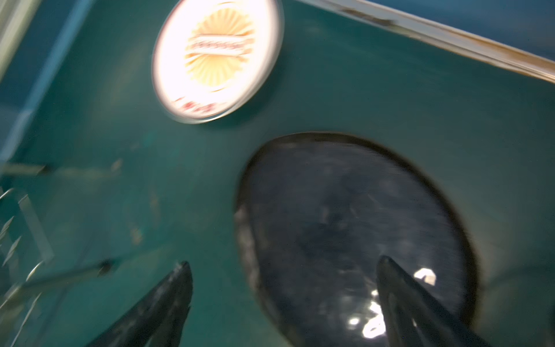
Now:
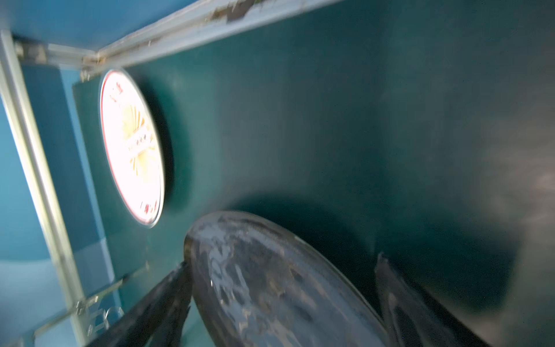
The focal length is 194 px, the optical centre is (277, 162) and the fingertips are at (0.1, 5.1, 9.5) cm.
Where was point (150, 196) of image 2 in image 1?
[203, 97]
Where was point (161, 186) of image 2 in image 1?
[243, 95]
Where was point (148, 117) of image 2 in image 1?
[269, 35]
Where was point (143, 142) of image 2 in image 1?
[227, 49]
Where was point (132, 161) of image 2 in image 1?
[192, 56]
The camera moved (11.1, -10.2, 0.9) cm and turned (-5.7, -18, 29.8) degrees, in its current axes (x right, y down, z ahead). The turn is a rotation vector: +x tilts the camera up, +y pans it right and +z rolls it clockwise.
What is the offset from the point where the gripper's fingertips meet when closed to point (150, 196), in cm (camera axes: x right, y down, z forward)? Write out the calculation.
Same point in image 1: (203, 97)
Lens distortion: small
With the camera's turn undone = (203, 97) rotated by (5.7, 18, -29.8) degrees = (238, 111)
Parallax in x = 238 − 150 = 88 px
Pixels from centre = 238 − 277 = -39 px
Depth = (focal length × move right − pixels from centre × move ahead) ÷ parallax = (194 × 11.1 − (-39) × 0.9) ÷ 88 = (2153.4 − (-35.1)) ÷ 88 = 2188.5 ÷ 88 = 24.9 cm
Right of the camera ≈ -16.4 cm
Down from the camera ≈ 4.1 cm
From the fingertips = (right, down, depth) − fingertips = (-16.4, 4.1, 24.9) − (0.1, 5.1, 9.5) = (-16.5, -1.0, 15.4) cm
Would the fingertips close on that exact spot? no
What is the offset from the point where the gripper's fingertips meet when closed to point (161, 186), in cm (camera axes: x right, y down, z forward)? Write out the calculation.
Same point in image 1: (243, 95)
Lens distortion: small
With the camera's turn undone = (243, 95) rotated by (5.7, 18, -29.8) degrees = (268, 87)
Parallax in x = 268 − 161 = 107 px
Pixels from centre = 268 − 277 = -9 px
Depth = (focal length × move right − pixels from centre × move ahead) ÷ parallax = (194 × 11.1 − (-9) × 0.9) ÷ 107 = (2153.4 − (-8.1)) ÷ 107 = 2161.5 ÷ 107 = 20.2 cm
Right of the camera ≈ -12.1 cm
Down from the camera ≈ 2.3 cm
From the fingertips = (right, down, depth) − fingertips = (-12.1, 2.3, 20.2) − (0.1, 5.1, 9.5) = (-12.2, -2.8, 10.7) cm
Would the fingertips close on that exact spot? no
